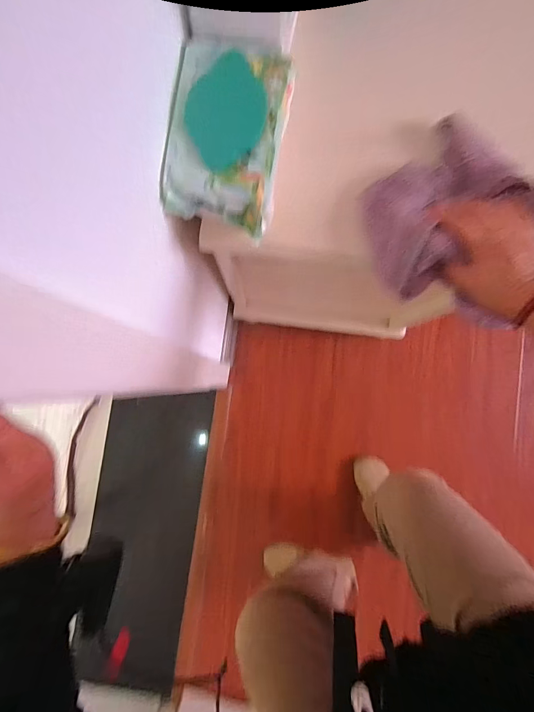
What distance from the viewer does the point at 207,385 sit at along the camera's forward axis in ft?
2.919

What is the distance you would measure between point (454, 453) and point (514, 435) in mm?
161

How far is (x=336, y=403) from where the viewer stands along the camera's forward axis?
0.904m

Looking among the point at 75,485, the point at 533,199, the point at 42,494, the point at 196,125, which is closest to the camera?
the point at 42,494

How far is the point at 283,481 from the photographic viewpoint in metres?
0.903

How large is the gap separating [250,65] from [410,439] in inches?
33.96

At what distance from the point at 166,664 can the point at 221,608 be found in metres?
0.223

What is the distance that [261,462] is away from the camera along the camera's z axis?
90.6cm

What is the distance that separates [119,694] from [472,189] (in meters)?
1.240

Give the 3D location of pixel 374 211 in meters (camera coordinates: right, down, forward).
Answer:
(0.117, -0.157, 0.373)

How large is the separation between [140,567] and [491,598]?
84.5cm

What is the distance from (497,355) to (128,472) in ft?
3.341

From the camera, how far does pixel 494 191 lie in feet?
1.245

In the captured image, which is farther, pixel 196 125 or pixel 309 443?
pixel 309 443

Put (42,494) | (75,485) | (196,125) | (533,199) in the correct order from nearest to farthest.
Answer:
1. (42,494)
2. (196,125)
3. (533,199)
4. (75,485)

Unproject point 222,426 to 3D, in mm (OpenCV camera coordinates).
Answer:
(-117, 187, 906)

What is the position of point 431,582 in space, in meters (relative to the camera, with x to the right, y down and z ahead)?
(0.215, 0.295, 0.447)

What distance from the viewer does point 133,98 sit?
1.236ft

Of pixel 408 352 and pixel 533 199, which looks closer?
pixel 533 199

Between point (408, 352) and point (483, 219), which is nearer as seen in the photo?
point (483, 219)

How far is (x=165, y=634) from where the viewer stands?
2.969ft

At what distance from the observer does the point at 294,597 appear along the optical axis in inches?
22.41

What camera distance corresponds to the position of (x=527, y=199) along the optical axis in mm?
370
